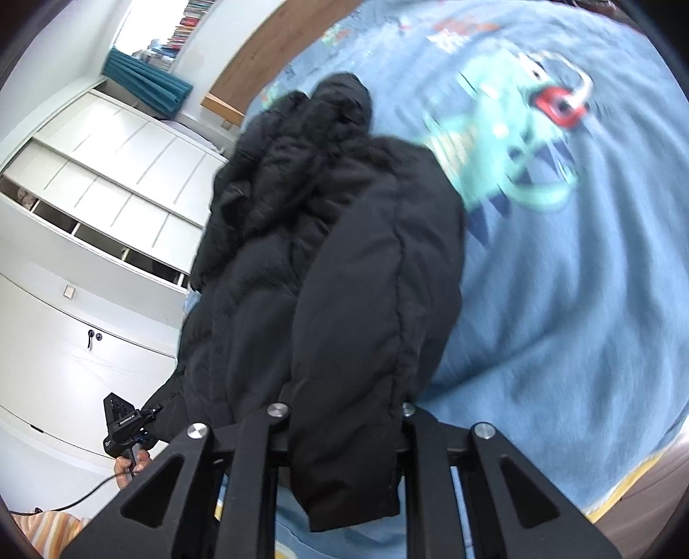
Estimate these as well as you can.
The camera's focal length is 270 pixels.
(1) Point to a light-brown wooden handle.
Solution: not visible
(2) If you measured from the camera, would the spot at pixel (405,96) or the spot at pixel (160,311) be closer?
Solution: spot at pixel (405,96)
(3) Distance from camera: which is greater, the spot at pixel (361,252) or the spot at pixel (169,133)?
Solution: spot at pixel (169,133)
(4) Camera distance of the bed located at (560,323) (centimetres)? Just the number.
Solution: 10.2
